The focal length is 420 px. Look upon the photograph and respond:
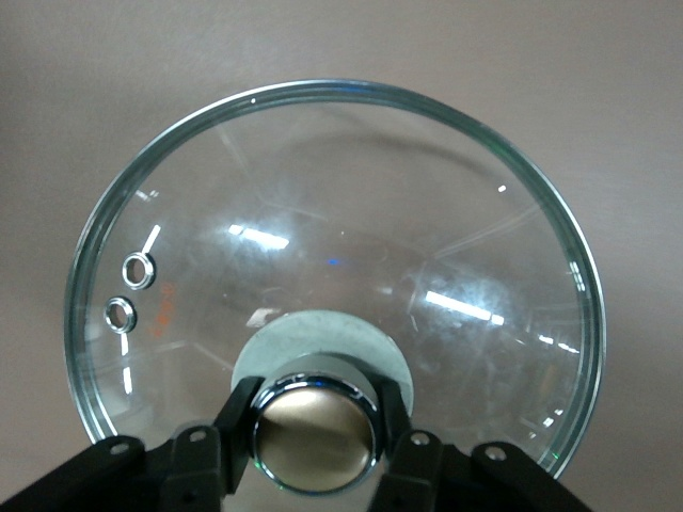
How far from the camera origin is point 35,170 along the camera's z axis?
25.1 centimetres

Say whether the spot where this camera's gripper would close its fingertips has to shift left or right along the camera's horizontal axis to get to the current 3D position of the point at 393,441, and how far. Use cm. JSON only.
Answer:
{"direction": "right", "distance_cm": 2.5}

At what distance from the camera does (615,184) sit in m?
0.236

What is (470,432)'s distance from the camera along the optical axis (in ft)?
0.787

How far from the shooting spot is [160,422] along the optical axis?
0.228 meters

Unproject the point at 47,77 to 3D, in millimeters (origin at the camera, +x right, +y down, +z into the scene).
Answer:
(-173, -106, 238)

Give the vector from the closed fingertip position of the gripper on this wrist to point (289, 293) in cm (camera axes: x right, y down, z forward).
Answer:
(-2.3, -4.2, 8.3)

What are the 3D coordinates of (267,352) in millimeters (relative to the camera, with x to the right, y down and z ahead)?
(-29, 34, 152)

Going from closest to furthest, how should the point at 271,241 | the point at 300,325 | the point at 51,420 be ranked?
the point at 300,325
the point at 271,241
the point at 51,420

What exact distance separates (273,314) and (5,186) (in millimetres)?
185

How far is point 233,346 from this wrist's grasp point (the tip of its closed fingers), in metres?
0.097

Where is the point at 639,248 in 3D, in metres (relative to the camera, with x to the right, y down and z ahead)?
(0.175, -0.008, 0.244)

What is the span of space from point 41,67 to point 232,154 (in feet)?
0.416

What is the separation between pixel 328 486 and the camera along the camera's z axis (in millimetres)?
132

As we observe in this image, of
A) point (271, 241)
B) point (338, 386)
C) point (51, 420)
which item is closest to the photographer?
point (338, 386)

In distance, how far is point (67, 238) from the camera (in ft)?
0.851

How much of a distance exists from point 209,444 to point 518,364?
182 mm

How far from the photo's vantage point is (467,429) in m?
0.241

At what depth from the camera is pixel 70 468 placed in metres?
0.099

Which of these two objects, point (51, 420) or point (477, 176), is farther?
point (51, 420)

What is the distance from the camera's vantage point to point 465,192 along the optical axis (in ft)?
0.756

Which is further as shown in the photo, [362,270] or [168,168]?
[362,270]

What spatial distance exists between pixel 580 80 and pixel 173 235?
0.237 m

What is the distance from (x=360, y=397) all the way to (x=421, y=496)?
45 mm

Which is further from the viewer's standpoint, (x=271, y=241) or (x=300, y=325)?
(x=271, y=241)

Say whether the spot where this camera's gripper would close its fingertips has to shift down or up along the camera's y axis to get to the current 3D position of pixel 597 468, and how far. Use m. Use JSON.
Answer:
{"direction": "down", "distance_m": 0.079}

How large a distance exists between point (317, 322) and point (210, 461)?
0.062 metres
